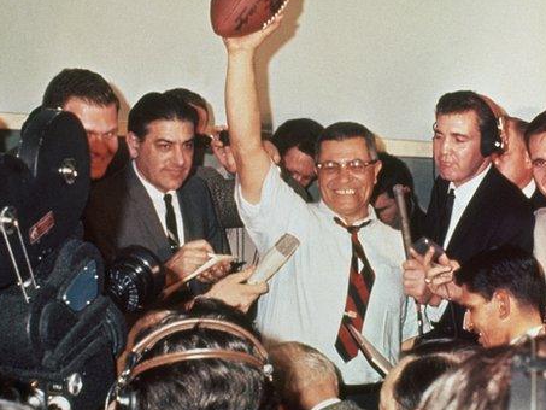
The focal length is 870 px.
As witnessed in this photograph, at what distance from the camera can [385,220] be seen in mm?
4124

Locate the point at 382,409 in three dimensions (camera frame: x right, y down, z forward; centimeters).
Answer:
(27, 49, 211)

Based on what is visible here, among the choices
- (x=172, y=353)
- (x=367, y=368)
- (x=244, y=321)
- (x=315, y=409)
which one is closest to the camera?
(x=172, y=353)

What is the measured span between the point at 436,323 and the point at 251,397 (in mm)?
2062

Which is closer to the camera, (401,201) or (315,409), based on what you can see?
(315,409)

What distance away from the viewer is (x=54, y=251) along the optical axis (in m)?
1.55

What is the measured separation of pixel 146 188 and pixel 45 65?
4.99ft

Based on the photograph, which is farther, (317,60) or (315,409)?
(317,60)

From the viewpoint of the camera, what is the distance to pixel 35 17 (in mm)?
4616

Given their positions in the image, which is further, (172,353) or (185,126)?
(185,126)

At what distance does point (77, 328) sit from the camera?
1.52 meters

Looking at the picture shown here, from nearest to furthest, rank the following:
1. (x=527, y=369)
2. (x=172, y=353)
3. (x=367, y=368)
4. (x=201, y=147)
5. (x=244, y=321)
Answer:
(x=527, y=369)
(x=172, y=353)
(x=244, y=321)
(x=367, y=368)
(x=201, y=147)

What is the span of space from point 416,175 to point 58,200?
3.57 metres

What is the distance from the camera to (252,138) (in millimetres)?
3149

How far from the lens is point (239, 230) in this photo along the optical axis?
4.28m

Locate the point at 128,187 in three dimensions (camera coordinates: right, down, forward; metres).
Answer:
(-0.56, -0.07, 3.41)

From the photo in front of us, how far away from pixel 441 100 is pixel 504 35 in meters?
1.57

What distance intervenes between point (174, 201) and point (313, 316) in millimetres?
735

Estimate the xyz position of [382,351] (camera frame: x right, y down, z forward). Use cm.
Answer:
(41, 55, 325)

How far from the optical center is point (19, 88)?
181 inches

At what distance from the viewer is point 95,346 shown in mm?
1578

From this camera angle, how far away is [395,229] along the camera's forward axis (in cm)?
382

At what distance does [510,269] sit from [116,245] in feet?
4.67
